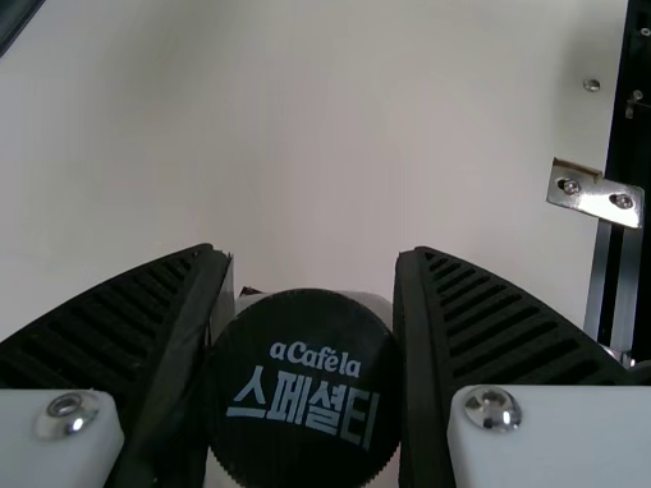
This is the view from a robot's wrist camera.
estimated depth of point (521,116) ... 14.8 in
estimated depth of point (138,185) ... 14.0 in
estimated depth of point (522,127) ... 14.6 in
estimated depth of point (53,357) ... 3.4 in
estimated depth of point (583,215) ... 13.7 in
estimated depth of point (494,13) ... 16.1 in
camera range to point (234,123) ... 14.6 in
